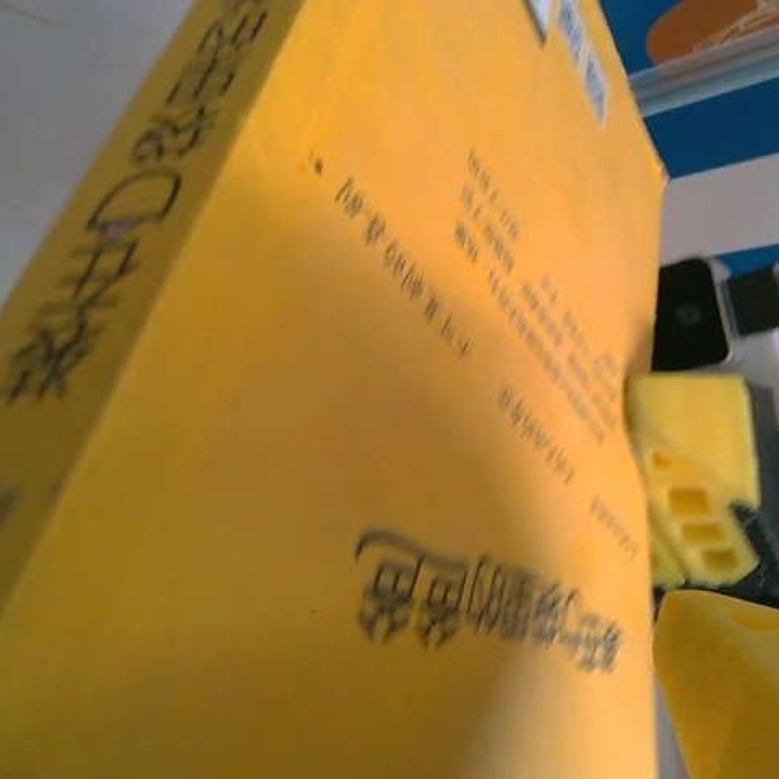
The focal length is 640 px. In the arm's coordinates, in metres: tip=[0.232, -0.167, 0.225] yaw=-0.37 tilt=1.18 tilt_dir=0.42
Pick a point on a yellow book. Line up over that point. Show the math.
Yellow book: pixel (411, 198)
Where the gripper would land: (412, 622)
Gap right in the picture ≈ -0.016 m
Gap up in the picture ≈ 0.057 m
Picture right, in the arm's axes = (cos(yaw), sin(yaw)) = (cos(-0.37), sin(-0.37)) = (0.932, -0.362)
Picture up, in the arm's axes = (-sin(yaw), cos(yaw)) = (0.362, 0.932)
Move = gap right · picture right + gap up · picture up = -0.016 · (0.932, -0.362) + 0.057 · (0.362, 0.932) = (0.006, 0.059) m
New position = tip + move = (0.232, -0.167) + (0.006, 0.059) = (0.238, -0.108) m
Length of the move = √(0.006² + 0.059²) = 0.059 m
Lined up before moving (within 0.02 m)? 0.059 ≥ 0.02, so no
